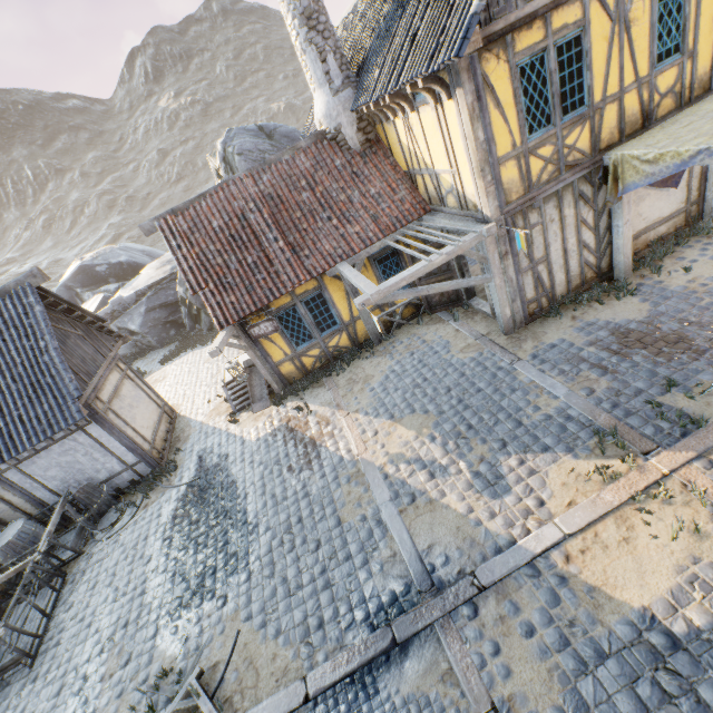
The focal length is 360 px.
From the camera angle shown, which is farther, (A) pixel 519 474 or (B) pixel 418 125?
(B) pixel 418 125

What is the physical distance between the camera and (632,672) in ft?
12.9

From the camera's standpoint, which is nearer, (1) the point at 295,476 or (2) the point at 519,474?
(2) the point at 519,474

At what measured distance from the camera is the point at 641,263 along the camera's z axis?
8.93m

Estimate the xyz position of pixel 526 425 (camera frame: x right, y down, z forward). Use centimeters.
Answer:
(327, 132, 687)

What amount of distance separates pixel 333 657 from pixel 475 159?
28.8 feet

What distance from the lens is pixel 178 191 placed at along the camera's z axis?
5712cm

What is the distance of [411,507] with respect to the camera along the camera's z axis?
654cm

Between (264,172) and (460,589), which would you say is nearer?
(460,589)

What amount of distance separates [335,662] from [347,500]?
258 cm

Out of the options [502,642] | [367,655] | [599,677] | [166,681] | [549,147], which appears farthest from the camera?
[549,147]

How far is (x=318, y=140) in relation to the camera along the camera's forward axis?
1032 centimetres

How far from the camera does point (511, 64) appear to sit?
6.24m

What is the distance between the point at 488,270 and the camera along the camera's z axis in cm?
813

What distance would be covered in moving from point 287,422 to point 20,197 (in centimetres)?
9047

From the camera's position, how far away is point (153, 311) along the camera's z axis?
20.5m

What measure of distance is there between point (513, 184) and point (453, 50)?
2907 mm

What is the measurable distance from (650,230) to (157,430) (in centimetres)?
1512

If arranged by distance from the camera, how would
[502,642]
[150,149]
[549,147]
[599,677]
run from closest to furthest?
[599,677] → [502,642] → [549,147] → [150,149]

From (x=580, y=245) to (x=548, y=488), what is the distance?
232 inches

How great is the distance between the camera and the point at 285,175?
1019cm

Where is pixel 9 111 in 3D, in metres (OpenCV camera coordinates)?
(-71.97, -50.72, 73.94)

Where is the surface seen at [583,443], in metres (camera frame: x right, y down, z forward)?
(3.90, 1.50, 6.13)
